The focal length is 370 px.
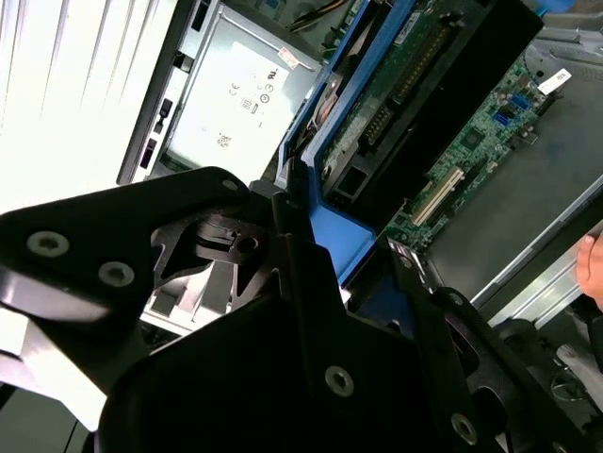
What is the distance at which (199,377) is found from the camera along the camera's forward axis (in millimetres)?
62

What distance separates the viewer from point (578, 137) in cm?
35.2

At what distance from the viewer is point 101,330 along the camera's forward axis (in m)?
0.067

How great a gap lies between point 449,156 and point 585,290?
0.287 metres

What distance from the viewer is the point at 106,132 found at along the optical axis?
454 millimetres

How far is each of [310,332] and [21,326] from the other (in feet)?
0.171

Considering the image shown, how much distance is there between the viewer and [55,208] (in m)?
0.074

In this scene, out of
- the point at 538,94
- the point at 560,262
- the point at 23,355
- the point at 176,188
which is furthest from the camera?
the point at 560,262

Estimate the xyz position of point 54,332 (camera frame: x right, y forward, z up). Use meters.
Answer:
(-0.043, 0.064, -0.019)

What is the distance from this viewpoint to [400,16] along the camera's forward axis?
13.6cm

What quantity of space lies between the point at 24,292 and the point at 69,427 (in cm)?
141.9

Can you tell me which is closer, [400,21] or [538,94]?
[400,21]

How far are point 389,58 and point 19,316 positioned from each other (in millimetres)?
131

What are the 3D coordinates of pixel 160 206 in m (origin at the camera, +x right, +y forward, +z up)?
(-0.033, 0.088, 0.004)

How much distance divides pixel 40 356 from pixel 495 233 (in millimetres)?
404

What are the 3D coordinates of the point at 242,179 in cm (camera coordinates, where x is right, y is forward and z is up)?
(-4.8, 30.8, 3.7)

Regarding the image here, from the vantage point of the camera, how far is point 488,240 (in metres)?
0.389

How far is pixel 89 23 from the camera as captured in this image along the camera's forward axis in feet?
1.290

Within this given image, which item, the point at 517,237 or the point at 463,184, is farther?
the point at 463,184

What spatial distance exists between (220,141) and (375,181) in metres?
0.190

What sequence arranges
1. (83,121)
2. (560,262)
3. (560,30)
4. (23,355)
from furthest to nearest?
(560,262) > (83,121) > (560,30) > (23,355)

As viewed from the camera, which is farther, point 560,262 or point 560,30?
point 560,262

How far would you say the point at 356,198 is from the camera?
0.134 meters
